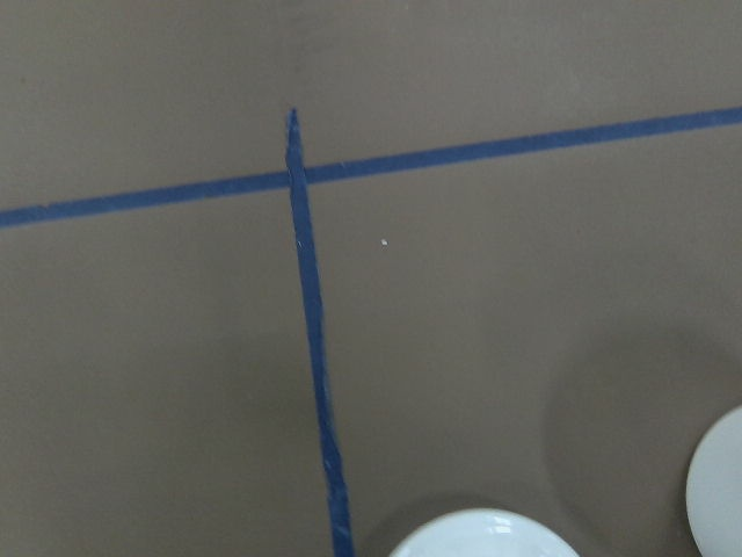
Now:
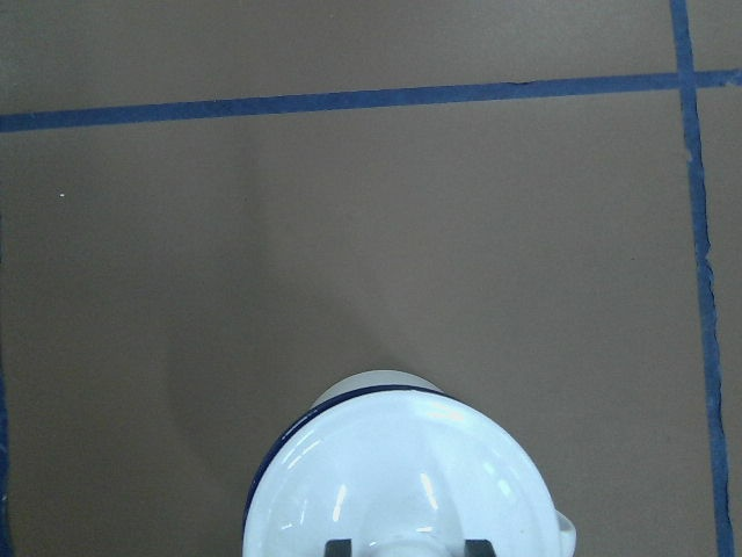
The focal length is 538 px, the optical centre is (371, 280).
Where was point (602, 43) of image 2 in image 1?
out of view
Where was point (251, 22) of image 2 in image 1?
[553, 59]
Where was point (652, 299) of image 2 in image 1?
out of view
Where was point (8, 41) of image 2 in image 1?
[309, 93]
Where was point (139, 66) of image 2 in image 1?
[448, 109]
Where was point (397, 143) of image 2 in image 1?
[721, 163]
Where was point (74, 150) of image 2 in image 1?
[390, 196]
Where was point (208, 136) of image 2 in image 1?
[527, 171]
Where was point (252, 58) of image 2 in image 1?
[560, 93]
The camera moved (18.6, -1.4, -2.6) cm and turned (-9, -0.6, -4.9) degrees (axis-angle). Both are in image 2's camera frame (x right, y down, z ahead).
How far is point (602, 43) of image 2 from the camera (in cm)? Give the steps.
Same point in image 1: out of view, so can't triangulate
Depth by eye ≈ 30.6 cm
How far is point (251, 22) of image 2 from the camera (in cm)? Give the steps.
Same point in image 1: (553, 59)
Lens distortion: small
Corrected for the turn = (553, 59) rotated by (9, 0.6, 4.9) degrees = (598, -30)
Shift in x = 598 - 251 = 347 px
Pixels from centre = 598 - 371 = 227 px
Depth = (focal length · move right - pixels from centre · move ahead) / shift = (538 · 18.6 - 227 · (-2.6)) / 347 = (10006.8 - (-590.2)) / 347 = 10597 / 347 = 30.5 cm
